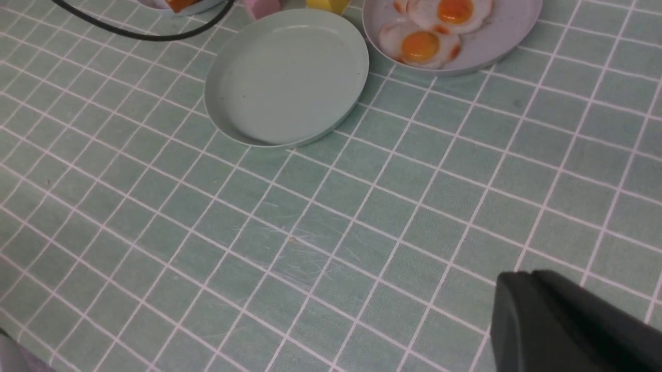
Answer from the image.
What's the camera-distance offset of point <145, 52> beyond point <284, 301>?
=> by 20.1cm
what is distance between point <284, 301> and point <242, 50>
=> About 31.4cm, straight-line.
Range to point <19, 87>?
=> Depth: 65.3cm.
